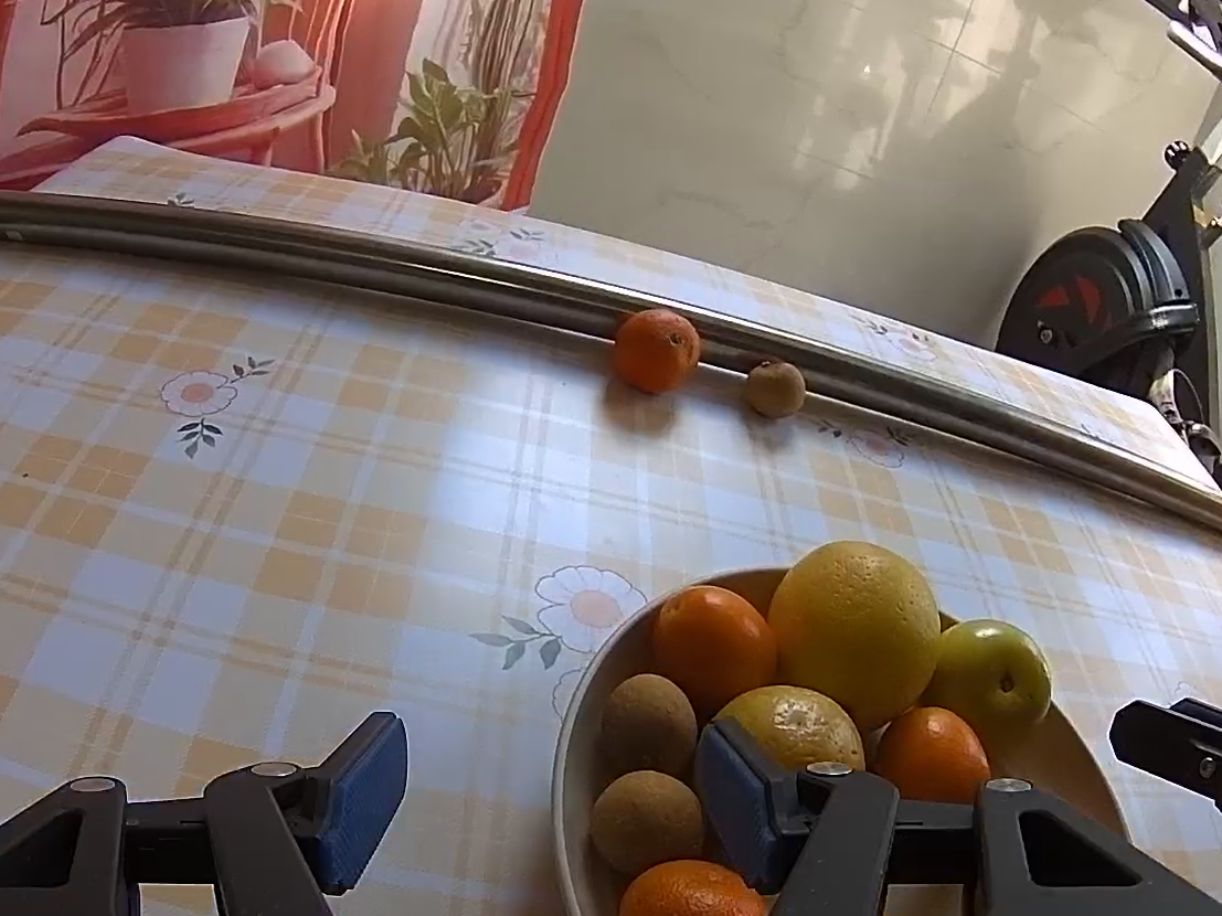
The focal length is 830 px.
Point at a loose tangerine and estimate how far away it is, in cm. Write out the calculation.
Location: (655, 351)
Opposite edges: (615, 331), (694, 370)
Apparent size = sqrt((694 - 615)^2 + (370 - 331)^2) = 88 px
Physical size: about 4.0 cm
Distance = focal length * physical size / apparent size = 830 * 4.0 / 88 = 37.7 cm
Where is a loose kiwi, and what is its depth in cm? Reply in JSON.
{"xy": [776, 387], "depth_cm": 37.8}
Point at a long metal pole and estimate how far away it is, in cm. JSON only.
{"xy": [346, 244], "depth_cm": 37.4}
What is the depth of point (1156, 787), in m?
0.266
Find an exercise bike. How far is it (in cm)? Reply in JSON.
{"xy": [1107, 299], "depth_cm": 108.8}
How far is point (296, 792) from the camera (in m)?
0.100
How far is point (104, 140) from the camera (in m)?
0.575
